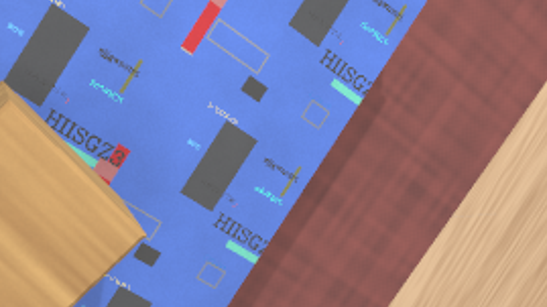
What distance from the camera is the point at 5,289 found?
0.232 meters

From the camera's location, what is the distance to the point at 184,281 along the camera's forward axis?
30.5 cm

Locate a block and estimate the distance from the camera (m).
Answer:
[3,224], 0.229 m

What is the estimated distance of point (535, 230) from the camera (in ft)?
1.253

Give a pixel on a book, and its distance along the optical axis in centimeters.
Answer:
(143, 76), 28.7 centimeters

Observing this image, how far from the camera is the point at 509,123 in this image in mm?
366

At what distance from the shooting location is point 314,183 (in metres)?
0.342

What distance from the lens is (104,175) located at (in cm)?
28.9
